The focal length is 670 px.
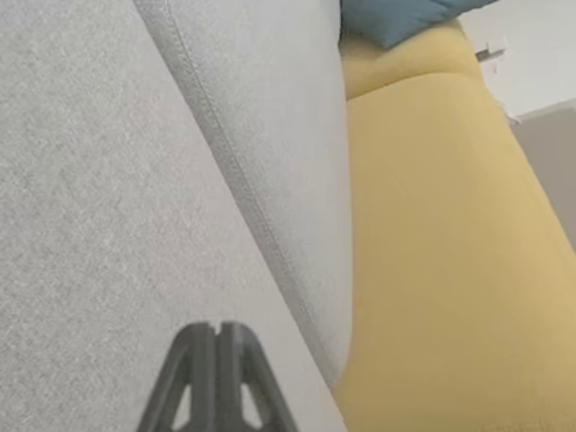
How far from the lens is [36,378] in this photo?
0.671 ft

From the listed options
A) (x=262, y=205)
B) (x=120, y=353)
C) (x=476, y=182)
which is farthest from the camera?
(x=476, y=182)

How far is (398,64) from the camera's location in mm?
1814

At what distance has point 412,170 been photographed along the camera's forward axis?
1.338 meters

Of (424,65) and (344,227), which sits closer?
(344,227)

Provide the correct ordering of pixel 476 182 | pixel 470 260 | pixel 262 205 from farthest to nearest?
pixel 476 182
pixel 470 260
pixel 262 205

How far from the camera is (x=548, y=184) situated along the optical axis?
5.612ft

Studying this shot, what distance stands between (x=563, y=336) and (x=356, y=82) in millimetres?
1057

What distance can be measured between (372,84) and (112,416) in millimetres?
1608

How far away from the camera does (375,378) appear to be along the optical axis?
89.7 centimetres

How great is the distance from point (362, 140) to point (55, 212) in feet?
4.261

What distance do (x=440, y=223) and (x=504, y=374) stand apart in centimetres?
36.4

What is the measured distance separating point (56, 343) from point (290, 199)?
1.743 ft

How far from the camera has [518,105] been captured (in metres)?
2.085

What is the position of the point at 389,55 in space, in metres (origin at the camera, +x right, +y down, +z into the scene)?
(0.265, -0.426, 1.868)

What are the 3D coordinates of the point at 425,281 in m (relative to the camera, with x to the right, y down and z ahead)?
(0.207, 0.102, 1.033)

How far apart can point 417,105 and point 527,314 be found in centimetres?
76.3

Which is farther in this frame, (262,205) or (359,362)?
(359,362)

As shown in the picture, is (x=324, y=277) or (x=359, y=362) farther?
(x=359, y=362)

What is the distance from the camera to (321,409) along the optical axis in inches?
20.41

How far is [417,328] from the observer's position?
3.131 feet

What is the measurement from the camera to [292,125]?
792 millimetres

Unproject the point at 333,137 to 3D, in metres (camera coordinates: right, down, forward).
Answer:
(0.070, -0.123, 1.100)
